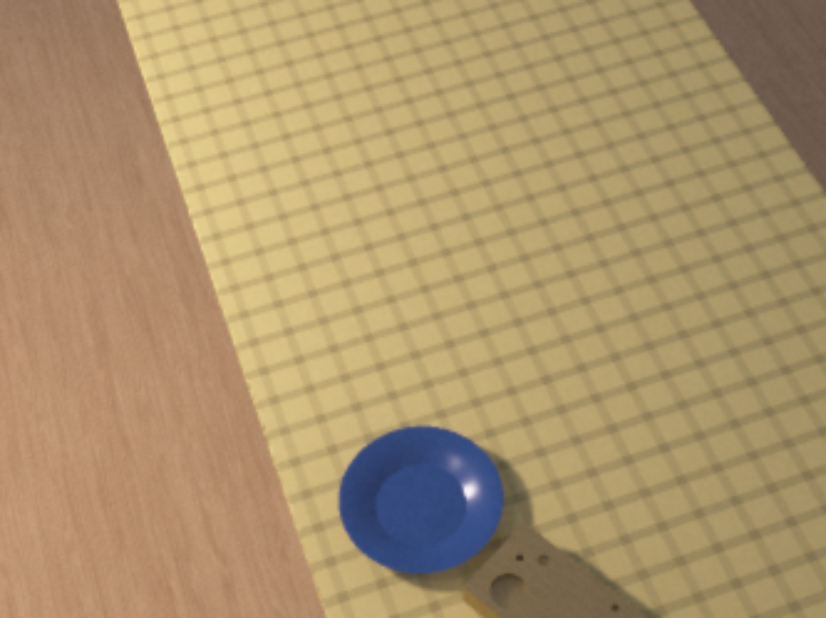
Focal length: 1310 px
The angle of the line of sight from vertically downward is 36°.
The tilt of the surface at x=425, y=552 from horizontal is 22°.
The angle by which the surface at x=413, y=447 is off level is 24°.
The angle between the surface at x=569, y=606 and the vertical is 90°.
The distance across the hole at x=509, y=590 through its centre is 3.1 cm.
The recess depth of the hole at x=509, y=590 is 0.9 cm.
